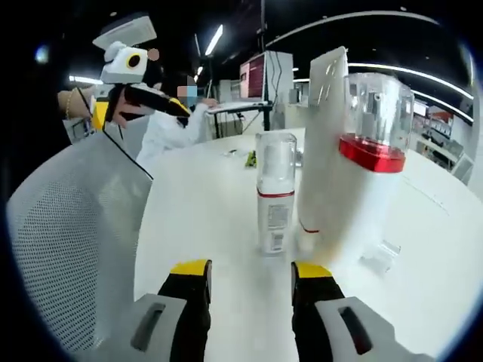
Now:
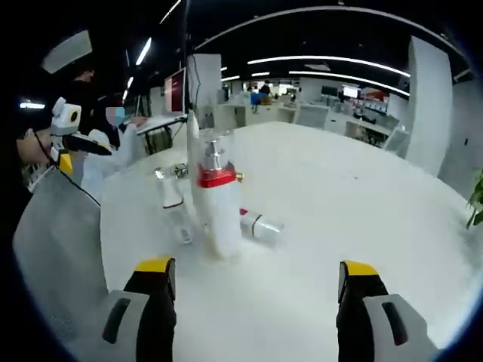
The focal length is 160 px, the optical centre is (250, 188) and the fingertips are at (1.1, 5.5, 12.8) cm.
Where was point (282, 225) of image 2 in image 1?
[399, 249]
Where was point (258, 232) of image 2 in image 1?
[370, 253]
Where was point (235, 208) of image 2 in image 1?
[381, 215]
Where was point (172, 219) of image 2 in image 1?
[267, 216]
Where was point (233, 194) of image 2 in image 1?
[394, 192]
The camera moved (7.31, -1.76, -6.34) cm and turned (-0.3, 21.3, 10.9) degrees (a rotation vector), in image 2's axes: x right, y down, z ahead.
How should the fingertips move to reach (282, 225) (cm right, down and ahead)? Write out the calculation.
In image 1: (399, 249)
Lens distortion: too large to triangulate
Estimated depth ≈ 23.2 cm
Right of the camera ≈ 4.8 cm
Down from the camera ≈ 5.5 cm
Offset = (right, down, depth) - fingertips = (4.8, 5.5, 23.2) - (1.1, 5.5, 12.8) = (3.7, 0.0, 10.4) cm
Would closing now pinch that exact spot? no
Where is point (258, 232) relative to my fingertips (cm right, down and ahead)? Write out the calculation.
In image 1: (370, 253)
Lens distortion: too large to triangulate
Estimated depth ≈ 23.3 cm
Right of the camera ≈ 1.1 cm
Down from the camera ≈ 6.6 cm
Offset = (right, down, depth) - fingertips = (1.1, 6.6, 23.3) - (1.1, 5.5, 12.8) = (0.0, 1.1, 10.5) cm
Would closing now pinch that exact spot? no
